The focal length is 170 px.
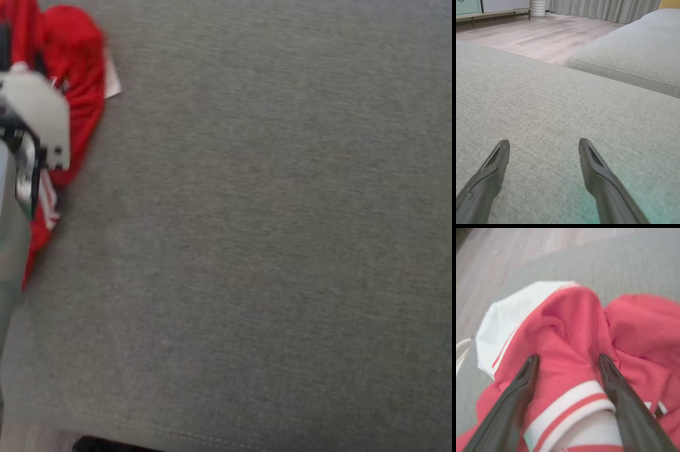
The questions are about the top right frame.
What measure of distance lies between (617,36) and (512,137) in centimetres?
57.1

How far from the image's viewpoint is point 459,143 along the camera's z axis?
11.6 cm

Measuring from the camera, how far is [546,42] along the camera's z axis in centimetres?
186.1

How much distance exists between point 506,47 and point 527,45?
22.3cm

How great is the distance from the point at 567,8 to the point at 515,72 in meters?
3.811

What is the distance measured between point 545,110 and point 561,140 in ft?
0.139

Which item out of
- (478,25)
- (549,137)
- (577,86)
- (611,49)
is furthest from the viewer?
(478,25)

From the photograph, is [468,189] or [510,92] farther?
[510,92]

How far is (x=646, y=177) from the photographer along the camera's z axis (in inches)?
4.67

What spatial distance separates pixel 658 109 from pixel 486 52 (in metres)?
0.290

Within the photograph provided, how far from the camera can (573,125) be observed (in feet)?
0.499

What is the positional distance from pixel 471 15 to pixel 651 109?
7.783 ft

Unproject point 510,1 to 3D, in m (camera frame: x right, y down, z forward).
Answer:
(-0.778, -1.484, 2.347)

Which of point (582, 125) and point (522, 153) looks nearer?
point (522, 153)

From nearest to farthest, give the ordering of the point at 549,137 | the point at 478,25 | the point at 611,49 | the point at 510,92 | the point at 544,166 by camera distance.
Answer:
the point at 544,166, the point at 549,137, the point at 510,92, the point at 611,49, the point at 478,25

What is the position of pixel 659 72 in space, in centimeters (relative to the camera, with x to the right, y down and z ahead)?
(19.8, -8.6, 42.0)

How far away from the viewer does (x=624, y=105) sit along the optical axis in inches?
7.90

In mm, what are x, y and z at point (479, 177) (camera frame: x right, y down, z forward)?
(-39, 28, 68)

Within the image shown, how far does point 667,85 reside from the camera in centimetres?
40.2

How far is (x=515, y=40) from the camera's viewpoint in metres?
1.829

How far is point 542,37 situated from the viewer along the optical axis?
6.529 ft

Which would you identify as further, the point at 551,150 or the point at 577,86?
the point at 577,86

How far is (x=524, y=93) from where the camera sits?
0.614 ft
